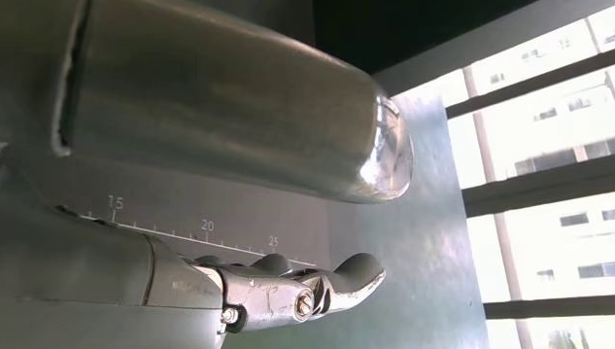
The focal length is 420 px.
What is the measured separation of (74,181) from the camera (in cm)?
13.8

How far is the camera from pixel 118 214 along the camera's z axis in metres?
0.15

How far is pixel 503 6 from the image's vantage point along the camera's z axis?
0.732 feet

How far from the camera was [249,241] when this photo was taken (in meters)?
0.20

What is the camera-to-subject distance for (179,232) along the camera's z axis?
0.17 metres
